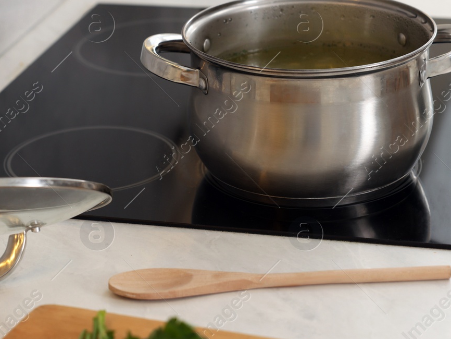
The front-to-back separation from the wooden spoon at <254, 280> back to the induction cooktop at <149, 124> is 28.7 cm.
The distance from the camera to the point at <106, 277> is 104.5 cm.
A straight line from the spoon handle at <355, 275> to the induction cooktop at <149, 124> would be 36.2 cm long.
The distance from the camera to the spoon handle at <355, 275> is 101.5 cm.
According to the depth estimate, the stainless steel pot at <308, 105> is 105.6 cm from the camera.
